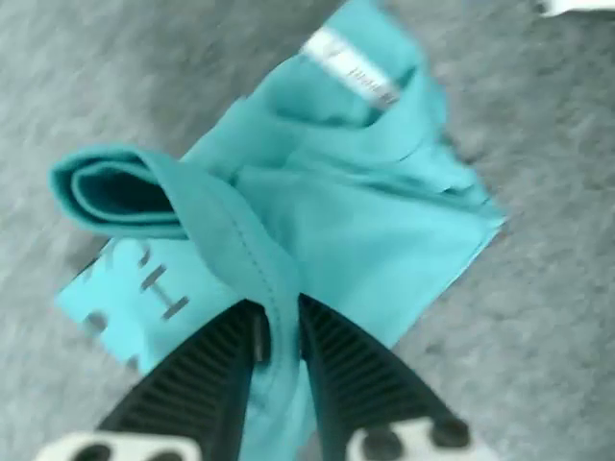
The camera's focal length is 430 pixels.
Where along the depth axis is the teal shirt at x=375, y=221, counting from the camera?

About 6.6 inches.

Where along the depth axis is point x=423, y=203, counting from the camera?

About 6.5 inches.

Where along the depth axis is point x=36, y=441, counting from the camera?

About 9.1 inches.

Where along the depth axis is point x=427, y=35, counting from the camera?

About 7.1 inches.

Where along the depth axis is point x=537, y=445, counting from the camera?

About 8.5 inches.

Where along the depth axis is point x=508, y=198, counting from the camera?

About 7.6 inches.

